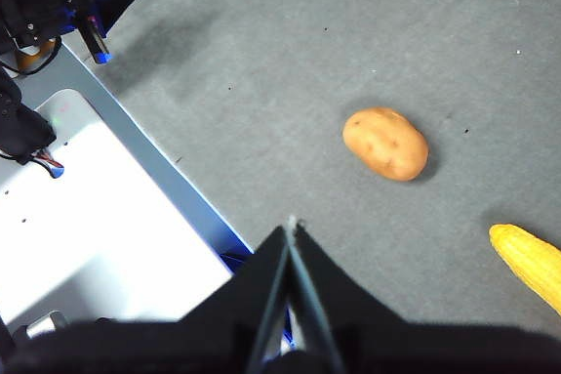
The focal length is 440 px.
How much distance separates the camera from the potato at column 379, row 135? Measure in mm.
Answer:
431 mm.
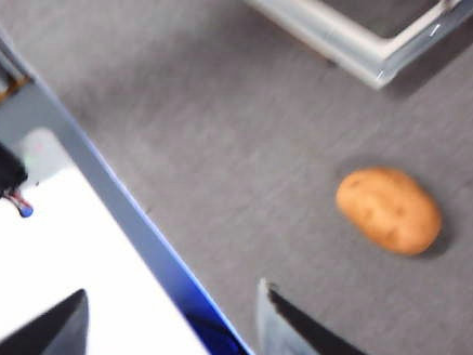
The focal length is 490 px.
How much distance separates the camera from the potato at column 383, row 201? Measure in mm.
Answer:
414 mm.
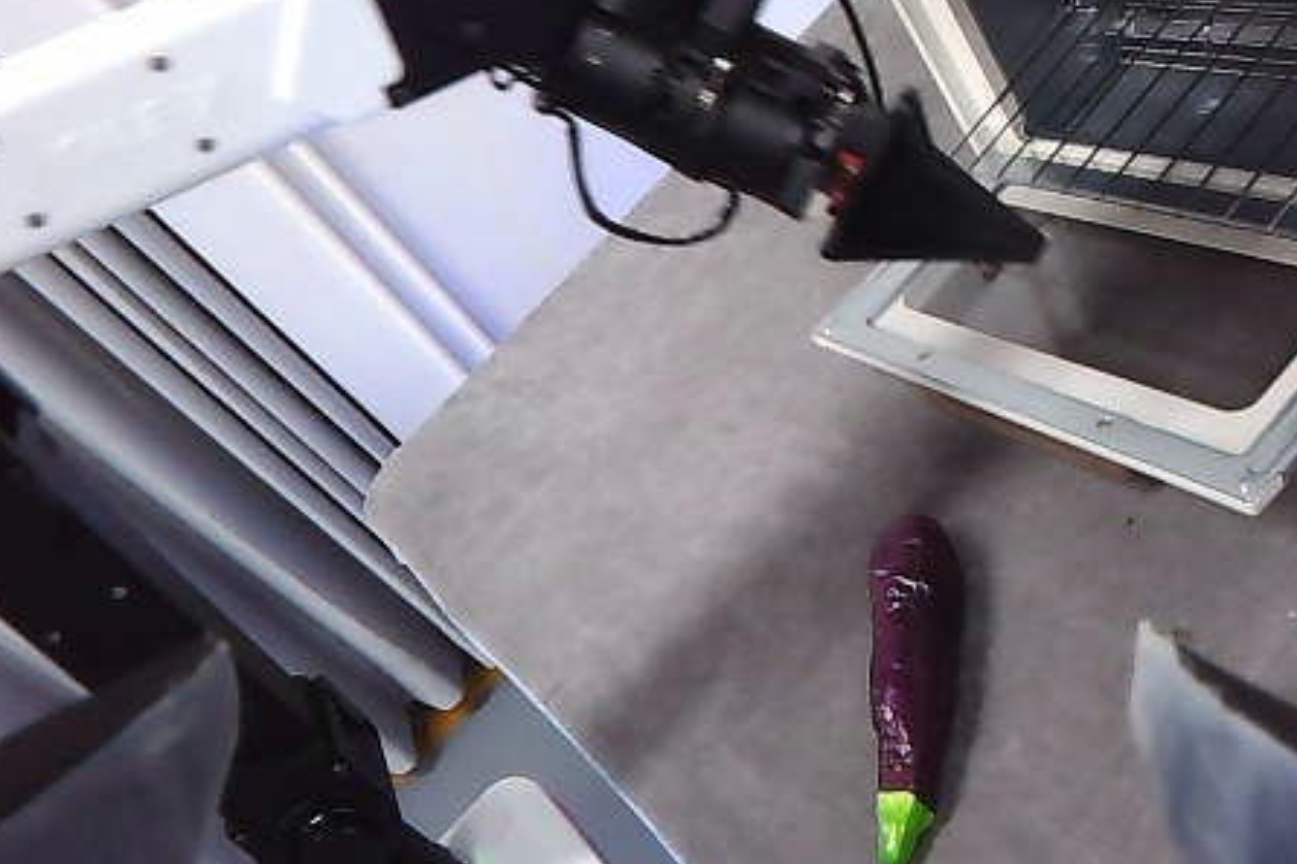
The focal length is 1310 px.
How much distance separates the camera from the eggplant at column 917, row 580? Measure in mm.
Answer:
612 mm.
